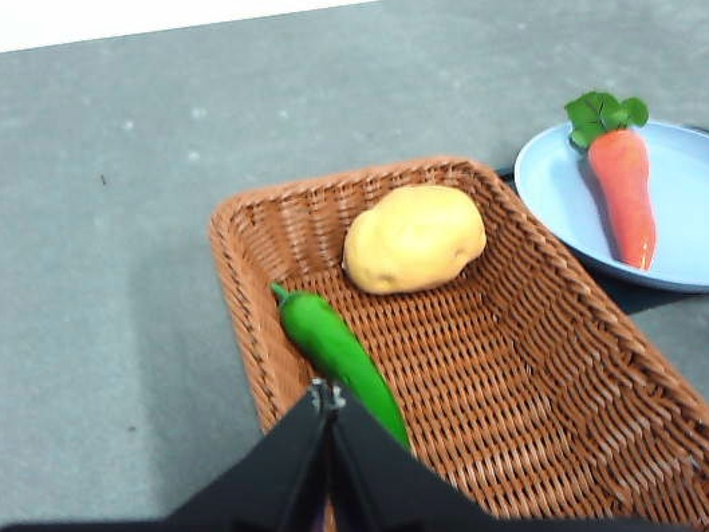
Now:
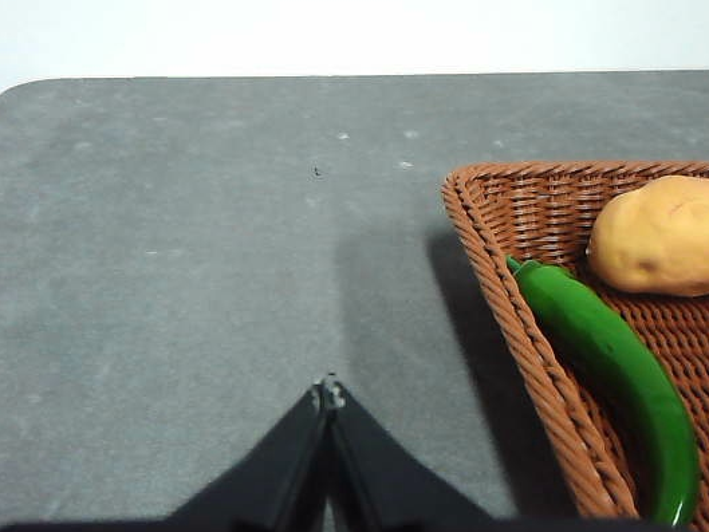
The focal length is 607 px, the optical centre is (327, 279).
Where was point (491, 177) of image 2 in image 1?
[255, 206]
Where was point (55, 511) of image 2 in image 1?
out of view
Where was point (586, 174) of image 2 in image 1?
[339, 188]
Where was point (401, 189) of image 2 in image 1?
[190, 191]
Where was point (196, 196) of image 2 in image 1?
out of view
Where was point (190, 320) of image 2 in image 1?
out of view
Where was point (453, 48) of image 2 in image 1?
out of view
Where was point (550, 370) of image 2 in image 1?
hidden
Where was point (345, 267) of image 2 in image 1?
[138, 301]
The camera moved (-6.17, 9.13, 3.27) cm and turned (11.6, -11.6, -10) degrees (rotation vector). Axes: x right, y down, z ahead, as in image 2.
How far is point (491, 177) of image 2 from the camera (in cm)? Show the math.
In image 1: (255, 206)
Lens distortion: small
Corrected for the turn = (255, 206) rotated by (-11.6, 11.6, 10) degrees = (381, 329)
Parallax in y = 329 − 177 = 152 px
Pixels from centre = 329 − 279 = 50 px
Depth = (focal length × move down − pixels from centre × move ahead) / parallax = (607 × 9.13 − 50 × 3.27) / 152 = (5541.91 − 163.5) / 152 = 5378.41 / 152 = 35.4 cm
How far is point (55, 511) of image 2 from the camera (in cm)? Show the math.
In image 1: out of view, so can't triangulate
Depth ≈ 23.9 cm
